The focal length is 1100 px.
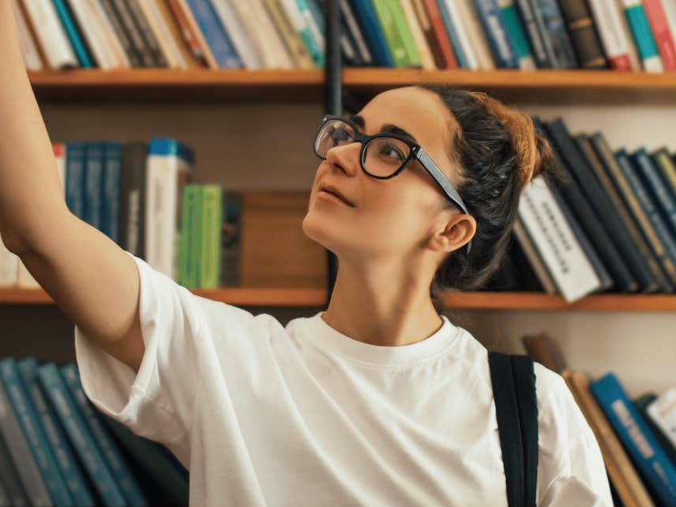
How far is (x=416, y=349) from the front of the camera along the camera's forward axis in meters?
1.44

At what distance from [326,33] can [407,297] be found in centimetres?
84

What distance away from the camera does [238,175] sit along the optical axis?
2.46 metres

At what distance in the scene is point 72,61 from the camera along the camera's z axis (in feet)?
6.87

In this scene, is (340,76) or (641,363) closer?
(340,76)

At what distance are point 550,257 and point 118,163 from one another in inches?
33.9

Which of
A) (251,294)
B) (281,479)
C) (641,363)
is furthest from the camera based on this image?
(641,363)

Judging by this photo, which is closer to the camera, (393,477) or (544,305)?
(393,477)

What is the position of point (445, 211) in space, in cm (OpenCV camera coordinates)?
(15, -6, 155)

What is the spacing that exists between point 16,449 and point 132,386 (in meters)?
0.96

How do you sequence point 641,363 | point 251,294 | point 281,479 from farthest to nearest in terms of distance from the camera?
1. point 641,363
2. point 251,294
3. point 281,479

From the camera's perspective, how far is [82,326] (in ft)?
3.96

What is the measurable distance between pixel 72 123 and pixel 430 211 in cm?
118

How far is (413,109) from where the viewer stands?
156 cm

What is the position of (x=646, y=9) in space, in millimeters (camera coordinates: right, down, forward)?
(594, -476, 2237)

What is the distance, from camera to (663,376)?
2.53 metres

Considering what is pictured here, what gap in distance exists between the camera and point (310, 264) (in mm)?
2287

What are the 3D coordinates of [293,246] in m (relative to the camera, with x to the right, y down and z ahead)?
(-0.09, -0.01, 2.29)

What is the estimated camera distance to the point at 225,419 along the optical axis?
1.28 m

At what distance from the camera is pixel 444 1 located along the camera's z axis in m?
2.21

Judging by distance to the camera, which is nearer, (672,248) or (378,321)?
(378,321)

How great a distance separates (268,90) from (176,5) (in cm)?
26

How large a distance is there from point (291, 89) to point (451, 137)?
2.45ft
